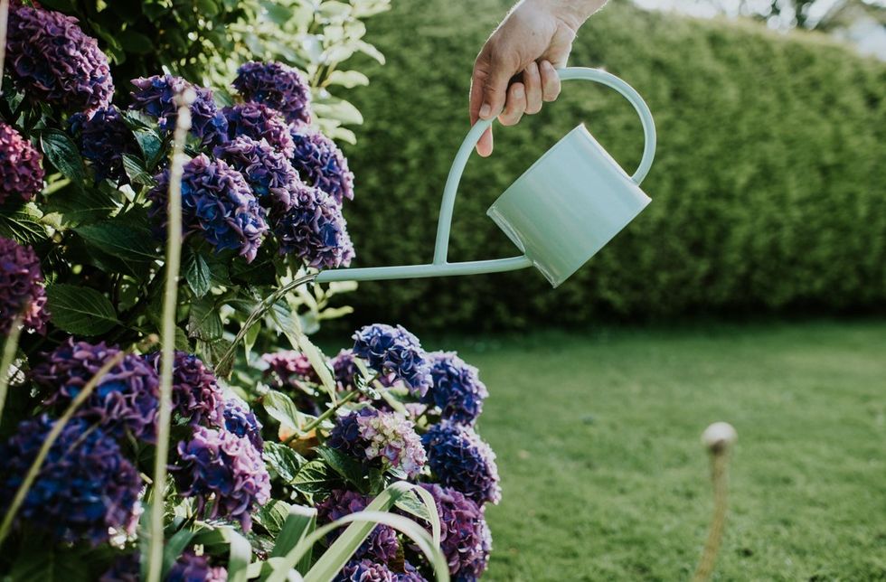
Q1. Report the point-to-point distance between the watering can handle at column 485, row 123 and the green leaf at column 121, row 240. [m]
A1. 0.40 metres.

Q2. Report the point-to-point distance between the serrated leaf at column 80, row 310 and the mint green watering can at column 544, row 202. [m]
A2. 0.49 metres.

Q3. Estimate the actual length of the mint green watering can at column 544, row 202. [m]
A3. 0.38 metres.

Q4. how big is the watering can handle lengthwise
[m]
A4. 0.24 metres.

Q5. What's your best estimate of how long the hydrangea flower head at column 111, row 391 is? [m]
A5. 0.11 metres.

